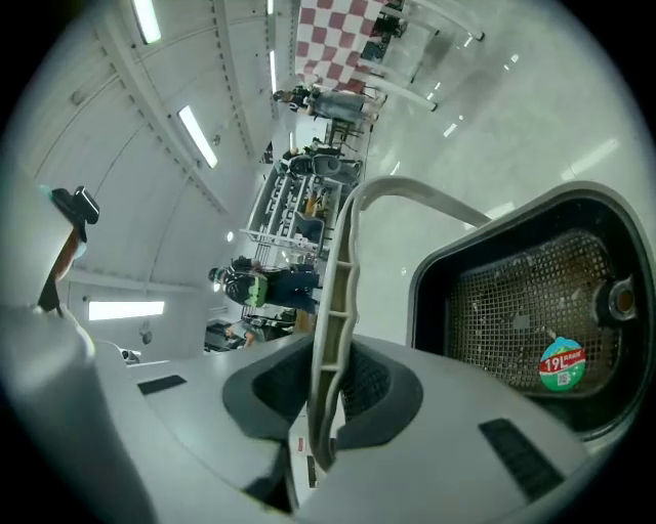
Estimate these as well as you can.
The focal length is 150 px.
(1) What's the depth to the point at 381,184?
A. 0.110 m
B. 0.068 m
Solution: A
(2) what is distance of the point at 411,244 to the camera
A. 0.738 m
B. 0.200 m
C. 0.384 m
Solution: A
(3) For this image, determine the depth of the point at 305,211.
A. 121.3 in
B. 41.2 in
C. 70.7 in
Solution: A
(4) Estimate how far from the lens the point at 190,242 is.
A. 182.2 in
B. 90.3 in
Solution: B
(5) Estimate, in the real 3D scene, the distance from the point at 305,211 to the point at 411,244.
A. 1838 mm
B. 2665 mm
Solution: B
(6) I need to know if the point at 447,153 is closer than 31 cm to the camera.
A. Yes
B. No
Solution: B
